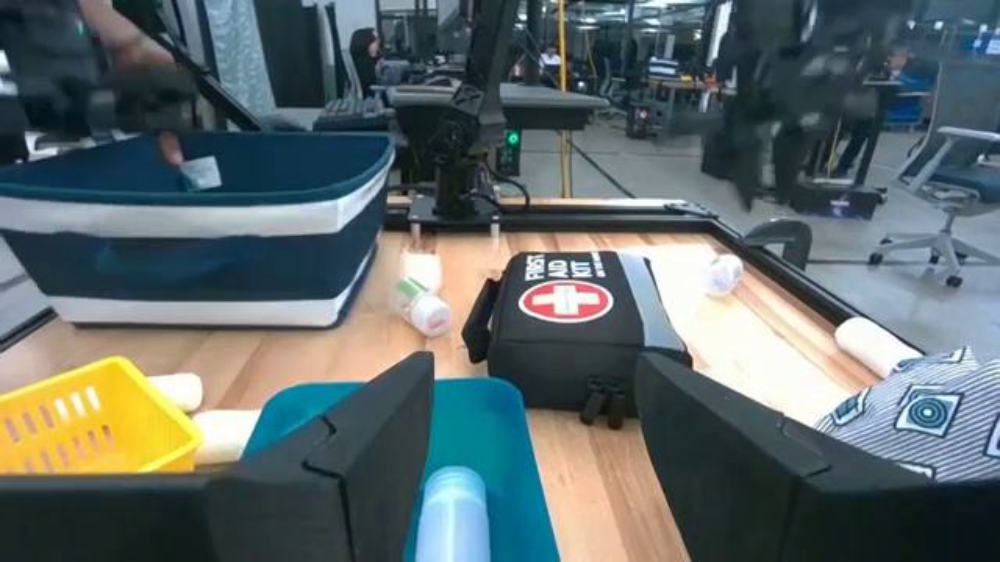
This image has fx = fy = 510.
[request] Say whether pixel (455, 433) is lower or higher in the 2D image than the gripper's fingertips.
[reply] In the 2D image, pixel (455, 433) appears lower than the gripper's fingertips.
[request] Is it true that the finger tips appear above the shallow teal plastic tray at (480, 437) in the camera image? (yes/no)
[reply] Yes.
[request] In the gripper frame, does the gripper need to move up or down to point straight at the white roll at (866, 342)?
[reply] It's down.
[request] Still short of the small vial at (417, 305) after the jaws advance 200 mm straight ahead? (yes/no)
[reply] yes
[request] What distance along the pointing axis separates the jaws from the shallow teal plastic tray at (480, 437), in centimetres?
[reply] 13.4 cm forward.
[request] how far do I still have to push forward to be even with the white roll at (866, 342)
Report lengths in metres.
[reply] Approximately 0.274 m.
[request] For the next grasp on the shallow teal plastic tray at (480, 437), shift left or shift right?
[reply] Easy: left.
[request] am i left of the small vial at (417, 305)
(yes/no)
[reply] no
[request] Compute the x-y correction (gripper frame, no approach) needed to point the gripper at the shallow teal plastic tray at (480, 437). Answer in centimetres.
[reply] Go 1.8 cm left and 12.0 cm down.
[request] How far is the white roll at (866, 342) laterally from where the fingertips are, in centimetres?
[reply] My estimate is 29.3 cm right.
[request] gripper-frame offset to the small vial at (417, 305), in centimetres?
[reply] Move 7.6 cm left, 11.4 cm down and 30.4 cm forward.
